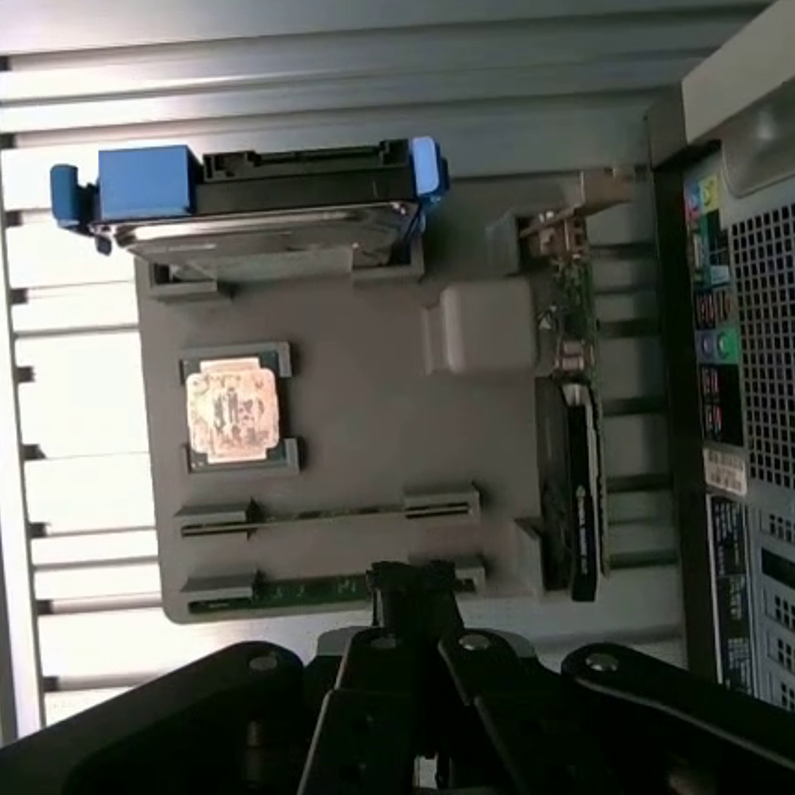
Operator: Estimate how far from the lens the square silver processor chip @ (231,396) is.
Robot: About 13.8 in
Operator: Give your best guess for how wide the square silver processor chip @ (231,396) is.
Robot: About 1.7 in
